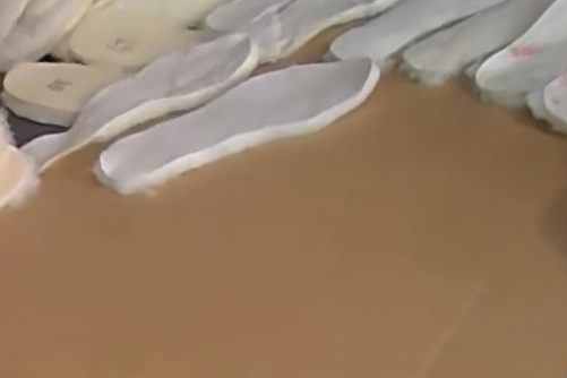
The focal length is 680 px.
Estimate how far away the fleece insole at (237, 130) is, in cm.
67.4
